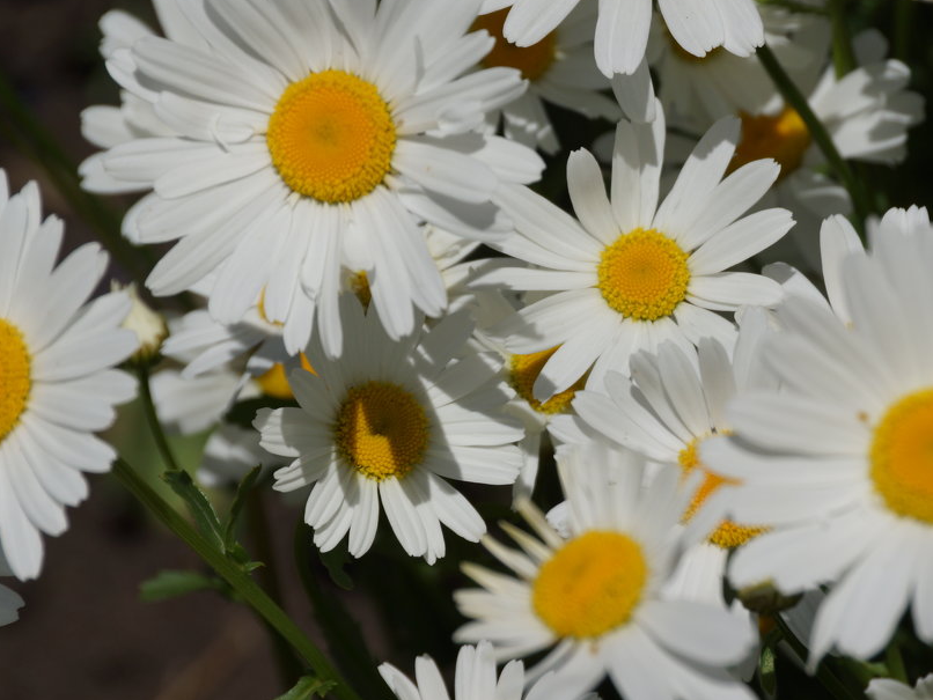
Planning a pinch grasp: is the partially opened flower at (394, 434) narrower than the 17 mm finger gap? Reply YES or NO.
NO

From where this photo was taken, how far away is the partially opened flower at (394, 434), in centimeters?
The depth is 30.2 cm.

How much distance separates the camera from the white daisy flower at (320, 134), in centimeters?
Somewhere near 29.2 cm.

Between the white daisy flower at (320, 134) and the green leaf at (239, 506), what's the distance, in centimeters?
About 5.6 cm, straight-line.

